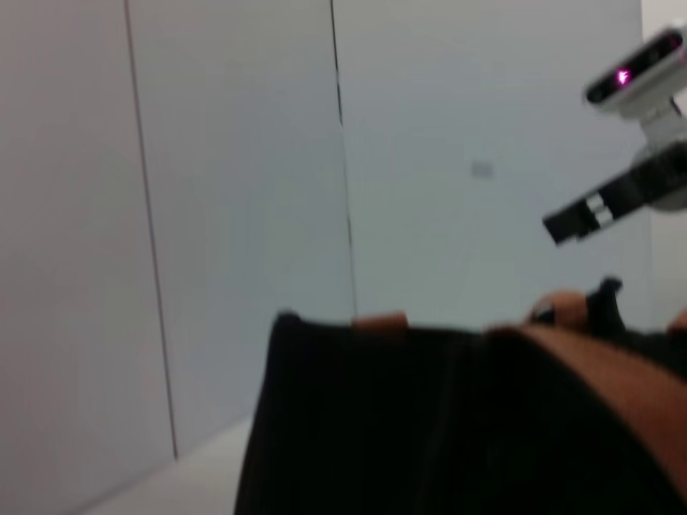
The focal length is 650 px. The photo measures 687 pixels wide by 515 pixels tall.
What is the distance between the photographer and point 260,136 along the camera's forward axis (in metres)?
0.782

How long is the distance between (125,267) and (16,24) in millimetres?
210

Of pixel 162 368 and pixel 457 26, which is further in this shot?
pixel 457 26

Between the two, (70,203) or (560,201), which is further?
(560,201)

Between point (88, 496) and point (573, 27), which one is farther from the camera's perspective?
point (573, 27)

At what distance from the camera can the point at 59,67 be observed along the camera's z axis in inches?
20.71

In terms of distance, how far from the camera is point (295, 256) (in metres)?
0.845

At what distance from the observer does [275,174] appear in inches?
31.83

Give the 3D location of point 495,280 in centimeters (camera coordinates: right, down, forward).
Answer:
(22.0, 2.7, 90.9)

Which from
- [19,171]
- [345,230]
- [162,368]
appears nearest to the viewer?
[19,171]

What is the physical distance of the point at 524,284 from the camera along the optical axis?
0.897m

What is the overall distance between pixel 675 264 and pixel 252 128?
1.662 metres

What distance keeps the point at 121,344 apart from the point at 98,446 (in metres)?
0.086

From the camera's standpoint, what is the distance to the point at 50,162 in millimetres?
515

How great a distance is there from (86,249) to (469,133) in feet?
1.827

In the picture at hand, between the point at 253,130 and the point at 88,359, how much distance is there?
0.345 m

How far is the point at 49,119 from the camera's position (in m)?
0.516

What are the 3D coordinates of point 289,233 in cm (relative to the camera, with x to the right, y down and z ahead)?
(-6.0, -3.5, 83.3)

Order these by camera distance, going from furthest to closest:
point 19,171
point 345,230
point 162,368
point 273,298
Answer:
point 345,230
point 273,298
point 162,368
point 19,171

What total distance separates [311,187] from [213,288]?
25.5 centimetres

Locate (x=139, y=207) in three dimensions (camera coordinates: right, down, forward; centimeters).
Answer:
(-18.0, -4.9, 60.0)

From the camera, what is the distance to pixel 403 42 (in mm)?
929

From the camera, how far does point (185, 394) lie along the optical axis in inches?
25.59
